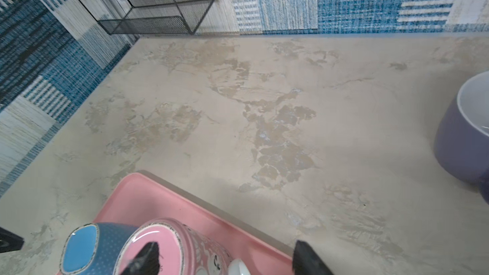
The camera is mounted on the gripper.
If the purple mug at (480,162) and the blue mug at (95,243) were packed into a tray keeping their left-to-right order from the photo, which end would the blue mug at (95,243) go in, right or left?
left
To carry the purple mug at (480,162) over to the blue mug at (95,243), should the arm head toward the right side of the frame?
no
